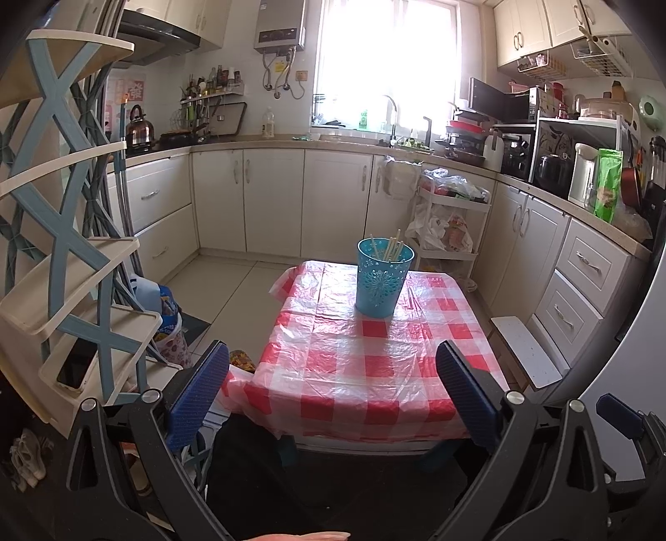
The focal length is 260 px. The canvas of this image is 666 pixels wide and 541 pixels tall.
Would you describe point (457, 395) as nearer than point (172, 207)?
Yes

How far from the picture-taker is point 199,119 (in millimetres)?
1537

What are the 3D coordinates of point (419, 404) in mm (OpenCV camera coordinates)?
(155, 234, 385)

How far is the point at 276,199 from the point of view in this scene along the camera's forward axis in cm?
145.3

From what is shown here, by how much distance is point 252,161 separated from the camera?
4.416 ft

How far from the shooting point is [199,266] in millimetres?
1565

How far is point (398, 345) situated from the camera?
52.6cm

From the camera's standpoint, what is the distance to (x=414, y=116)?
1637mm

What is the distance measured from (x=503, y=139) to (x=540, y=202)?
731mm

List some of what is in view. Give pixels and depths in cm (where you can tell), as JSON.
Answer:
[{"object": "turquoise perforated holder", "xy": [384, 278], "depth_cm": 54.3}, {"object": "red-and-white checked cloth", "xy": [358, 366], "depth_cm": 46.7}, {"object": "blue-and-cream shelf rack", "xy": [71, 266]}]

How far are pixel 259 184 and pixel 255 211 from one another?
173mm

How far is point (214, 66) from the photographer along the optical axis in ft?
4.61

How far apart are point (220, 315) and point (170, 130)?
1.63 meters

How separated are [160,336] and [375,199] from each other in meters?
1.23

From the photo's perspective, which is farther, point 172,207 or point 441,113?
point 441,113

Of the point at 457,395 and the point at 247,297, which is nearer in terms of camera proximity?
the point at 457,395

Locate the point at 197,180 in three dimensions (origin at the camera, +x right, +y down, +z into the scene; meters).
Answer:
(-0.864, -0.580, 1.422)

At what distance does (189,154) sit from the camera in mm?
1320
